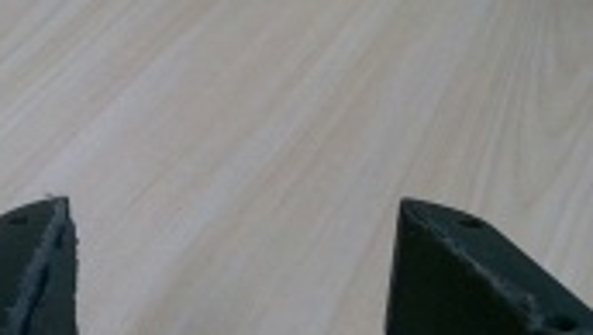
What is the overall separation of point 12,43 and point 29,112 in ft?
0.093

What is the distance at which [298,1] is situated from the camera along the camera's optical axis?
275mm

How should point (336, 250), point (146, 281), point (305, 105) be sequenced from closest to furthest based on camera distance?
point (146, 281), point (336, 250), point (305, 105)

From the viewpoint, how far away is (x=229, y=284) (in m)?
0.187

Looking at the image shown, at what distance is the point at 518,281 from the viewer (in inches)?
3.32

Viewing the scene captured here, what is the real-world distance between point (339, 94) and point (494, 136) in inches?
2.15

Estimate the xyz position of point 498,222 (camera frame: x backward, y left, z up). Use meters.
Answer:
(-0.236, -0.059, -0.017)

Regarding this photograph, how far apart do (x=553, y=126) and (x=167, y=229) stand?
15.2cm

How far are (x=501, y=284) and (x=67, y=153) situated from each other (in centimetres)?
14.0

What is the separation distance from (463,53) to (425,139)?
55 mm

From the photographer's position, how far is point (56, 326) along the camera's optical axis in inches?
3.41

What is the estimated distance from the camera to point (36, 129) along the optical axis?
0.645 ft

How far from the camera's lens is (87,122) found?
0.670ft

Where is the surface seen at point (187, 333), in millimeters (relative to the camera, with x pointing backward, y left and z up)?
(-173, 26, -39)

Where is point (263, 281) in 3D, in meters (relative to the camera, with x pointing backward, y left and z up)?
(-0.191, 0.009, -0.029)

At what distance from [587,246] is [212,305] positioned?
124 millimetres

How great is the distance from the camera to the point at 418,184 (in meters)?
0.235

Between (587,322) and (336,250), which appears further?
(336,250)

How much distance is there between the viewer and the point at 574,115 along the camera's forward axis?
0.940 ft

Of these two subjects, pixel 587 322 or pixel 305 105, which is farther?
pixel 305 105

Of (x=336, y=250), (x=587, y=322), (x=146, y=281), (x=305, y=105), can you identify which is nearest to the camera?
(x=587, y=322)

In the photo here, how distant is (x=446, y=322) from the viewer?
3.63 inches
